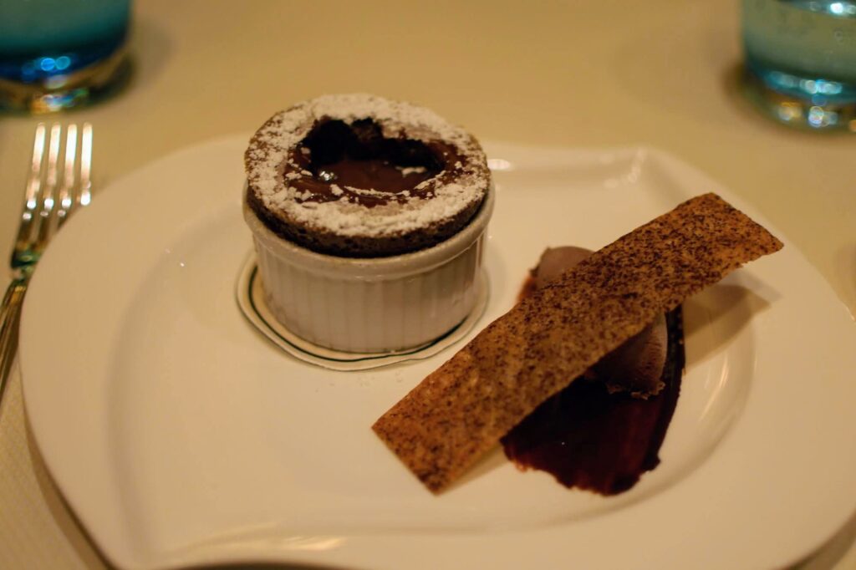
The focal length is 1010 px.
Across, is the dark chocolate sauce pool at (600, 429) bigger than 40 mm?
A: Yes B: No
A: Yes
How long is the cracked souffle top from one end to the other?
A: 78 mm B: 41 mm C: 22 mm
A: 78 mm
Give your best guess for how wide the fork tine at (32, 189) is.
5 mm
Camera-to-white ramekin range?
A: 314 mm B: 56 mm C: 99 mm D: 177 mm
A: 314 mm
Estimate the camera's range to the fork tine at (32, 189).
A: 372 mm B: 98 mm C: 50 mm D: 191 mm
A: 372 mm
